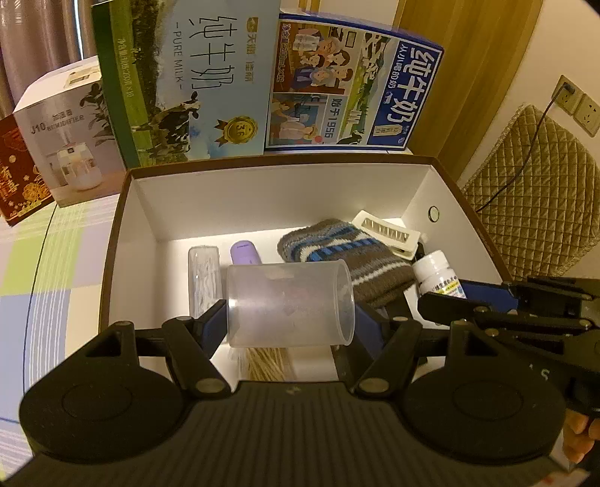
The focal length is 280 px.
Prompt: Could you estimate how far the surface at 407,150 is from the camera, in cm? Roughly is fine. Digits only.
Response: 52

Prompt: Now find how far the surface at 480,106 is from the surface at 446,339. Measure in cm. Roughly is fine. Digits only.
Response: 84

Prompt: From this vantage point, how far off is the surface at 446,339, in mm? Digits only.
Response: 84

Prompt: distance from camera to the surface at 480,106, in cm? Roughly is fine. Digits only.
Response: 62

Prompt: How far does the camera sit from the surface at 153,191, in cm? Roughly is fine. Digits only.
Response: 25

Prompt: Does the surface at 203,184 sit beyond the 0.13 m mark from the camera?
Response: yep

